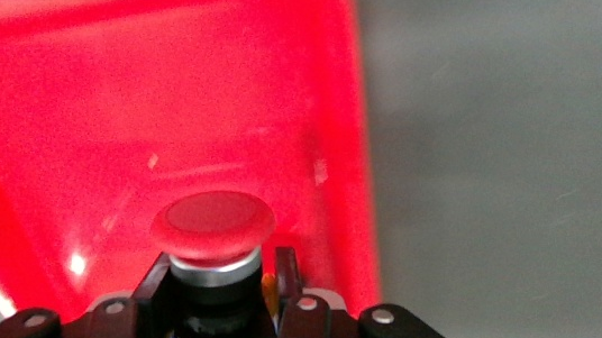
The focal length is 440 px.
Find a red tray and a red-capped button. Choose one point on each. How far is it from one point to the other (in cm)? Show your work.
Red tray: pixel (63, 107), depth ~ 26.5 cm
Red-capped button: pixel (208, 227), depth ~ 13.6 cm
Difference across the image ~ 11.1 cm
Depth difference = 26.5 - 13.6 = 12.9 cm
Straight-line distance = sqrt(difference across the image**2 + depth difference**2) = sqrt(11.1**2 + 12.9**2) = 17.0 cm
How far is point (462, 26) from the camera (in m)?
0.223
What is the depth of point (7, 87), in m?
0.262
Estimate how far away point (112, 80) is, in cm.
25.4
